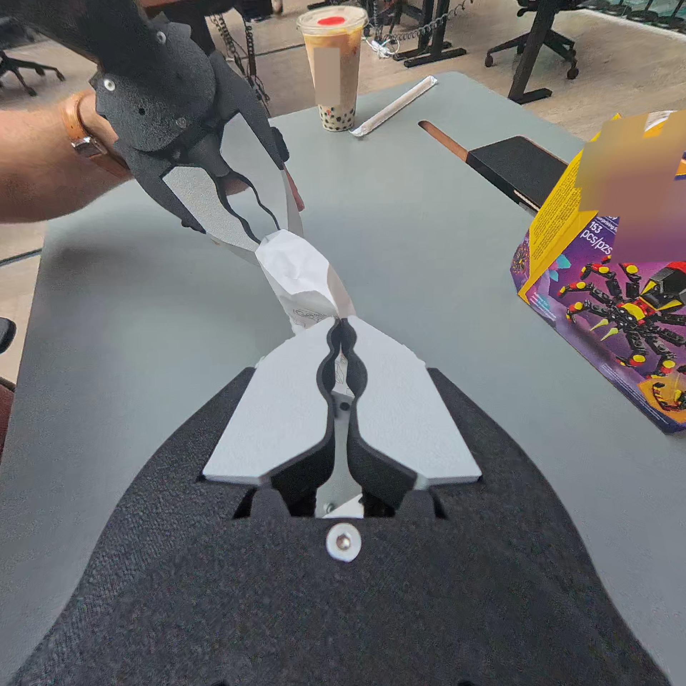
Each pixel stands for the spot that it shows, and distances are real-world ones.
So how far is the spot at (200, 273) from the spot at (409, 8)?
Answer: ~395.7 centimetres
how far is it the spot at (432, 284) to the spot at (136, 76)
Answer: ~27.4 centimetres
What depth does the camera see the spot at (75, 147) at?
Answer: ~25.8 centimetres
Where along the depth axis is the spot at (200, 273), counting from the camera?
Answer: ~33.6 centimetres
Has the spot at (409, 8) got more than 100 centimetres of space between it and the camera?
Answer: Yes
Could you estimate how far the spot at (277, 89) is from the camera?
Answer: ~239.8 centimetres
